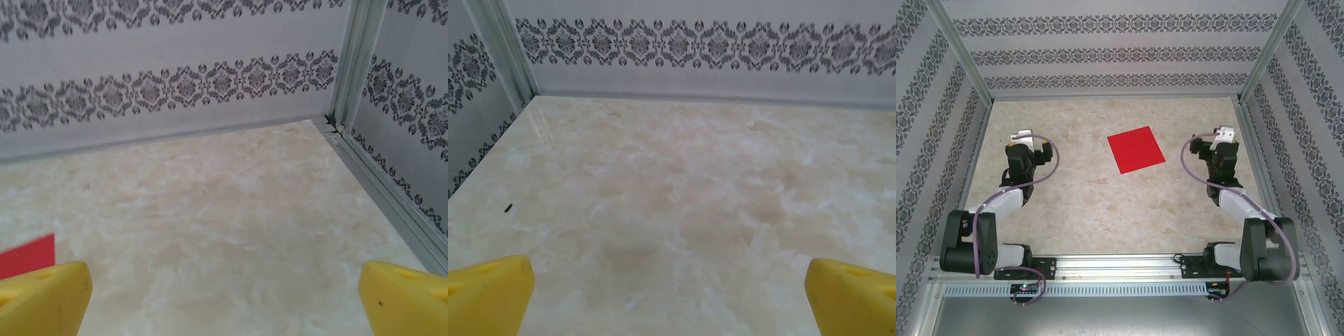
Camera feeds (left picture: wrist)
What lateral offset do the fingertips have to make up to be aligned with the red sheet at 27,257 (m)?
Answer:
Around 0.216 meters left.
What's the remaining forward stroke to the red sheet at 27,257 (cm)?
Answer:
Roughly 16.0 centimeters.
